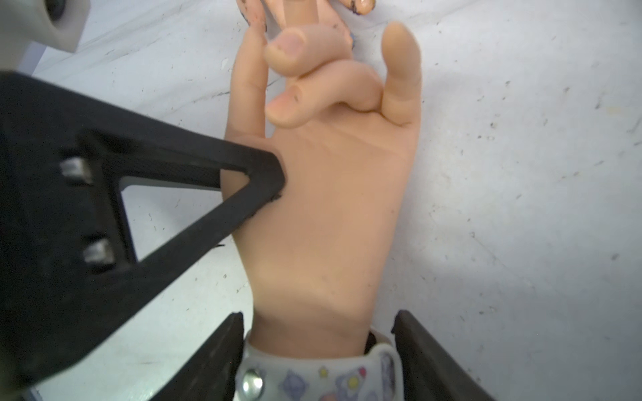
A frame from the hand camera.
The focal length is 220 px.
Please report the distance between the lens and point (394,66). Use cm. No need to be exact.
Its depth is about 8 cm.
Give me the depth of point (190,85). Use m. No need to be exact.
0.20 m or so.
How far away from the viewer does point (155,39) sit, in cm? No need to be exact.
I'd say 24 cm.
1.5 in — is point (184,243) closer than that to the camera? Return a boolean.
False
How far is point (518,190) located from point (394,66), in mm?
Roughly 86 mm in a straight line.
